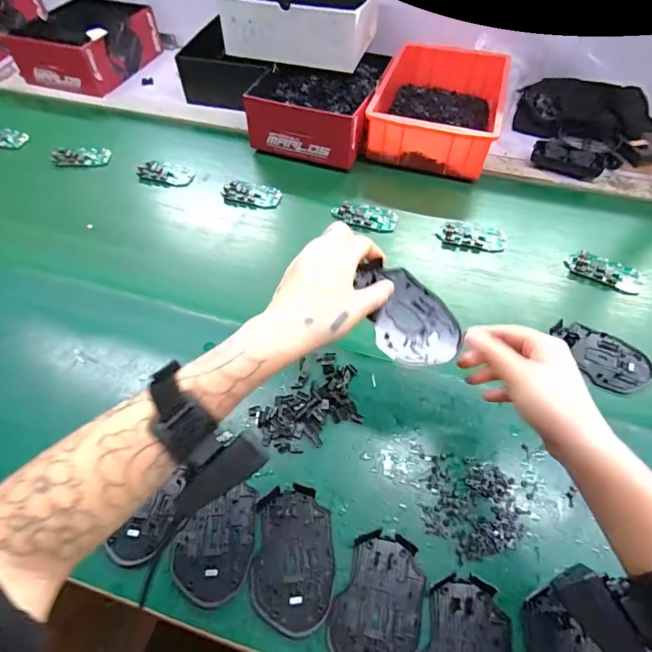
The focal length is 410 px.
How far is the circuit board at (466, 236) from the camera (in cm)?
61.1
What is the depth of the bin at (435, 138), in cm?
73.6
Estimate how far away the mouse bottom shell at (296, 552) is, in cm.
37.8
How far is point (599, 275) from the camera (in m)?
0.562
